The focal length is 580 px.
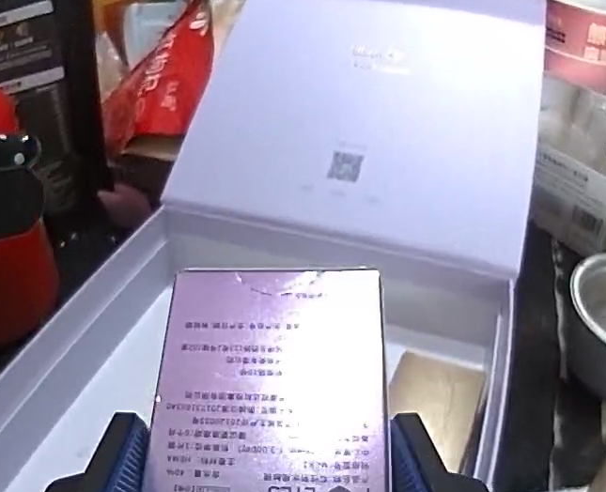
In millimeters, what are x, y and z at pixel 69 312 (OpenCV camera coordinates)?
(-123, 34, 285)

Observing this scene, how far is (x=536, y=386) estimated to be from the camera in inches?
12.41

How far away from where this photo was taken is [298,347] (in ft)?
0.41

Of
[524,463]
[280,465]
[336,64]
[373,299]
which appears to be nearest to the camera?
[280,465]

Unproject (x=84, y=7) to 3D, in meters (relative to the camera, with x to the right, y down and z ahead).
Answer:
(-0.147, -0.165, 0.354)

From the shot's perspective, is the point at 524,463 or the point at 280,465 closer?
the point at 280,465

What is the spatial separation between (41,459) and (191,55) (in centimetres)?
29.7

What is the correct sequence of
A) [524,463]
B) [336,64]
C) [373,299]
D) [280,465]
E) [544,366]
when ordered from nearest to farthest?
[280,465], [373,299], [524,463], [544,366], [336,64]

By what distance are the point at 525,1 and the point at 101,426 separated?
0.39 metres

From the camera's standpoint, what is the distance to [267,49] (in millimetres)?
389

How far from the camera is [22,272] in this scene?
12.78 inches

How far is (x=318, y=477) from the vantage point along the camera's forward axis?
107 millimetres

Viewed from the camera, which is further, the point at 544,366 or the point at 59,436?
the point at 544,366

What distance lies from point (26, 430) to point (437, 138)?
0.28 m

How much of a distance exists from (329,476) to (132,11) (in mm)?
527

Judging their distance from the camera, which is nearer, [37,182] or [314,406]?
[314,406]

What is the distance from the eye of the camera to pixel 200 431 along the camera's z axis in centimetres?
11.3

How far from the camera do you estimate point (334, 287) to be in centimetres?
13.4

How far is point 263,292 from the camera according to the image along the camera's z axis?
0.13 meters

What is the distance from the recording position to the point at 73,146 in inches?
15.62

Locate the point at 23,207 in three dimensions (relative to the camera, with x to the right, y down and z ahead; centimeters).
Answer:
(-7.4, -1.1, 14.1)

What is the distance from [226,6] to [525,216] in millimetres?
269

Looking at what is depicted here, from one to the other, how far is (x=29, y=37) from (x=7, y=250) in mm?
150
